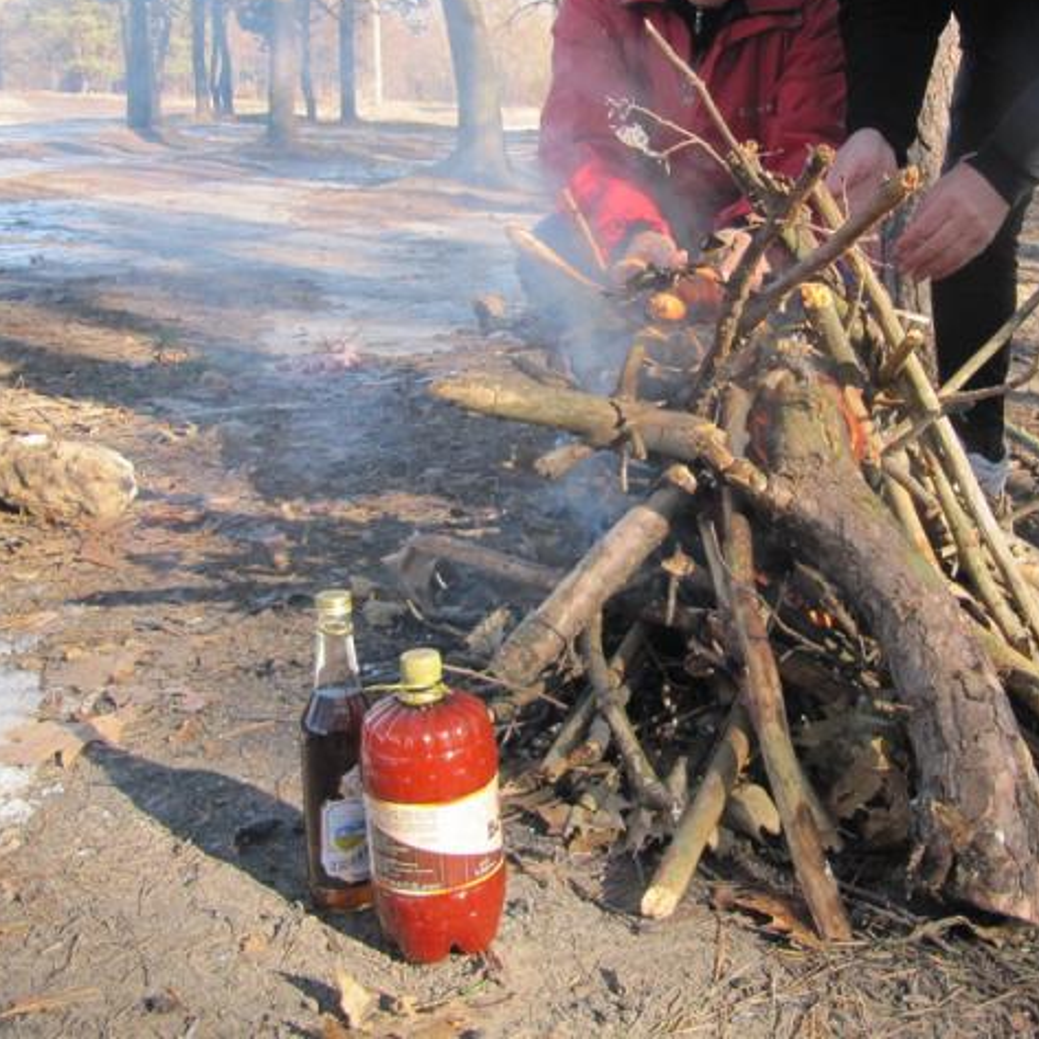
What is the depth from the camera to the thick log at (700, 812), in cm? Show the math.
Edges: (745, 720), (650, 919)
Real size across the line of sight ≈ 32.3 cm
Size in pixels = √((745 - 650)² + (919 - 720)²) = 221 px
Focal length ≈ 1180 px
Depth = focal length × real size / size in pixels = 1180 × 32.3 / 221 = 172.5 cm
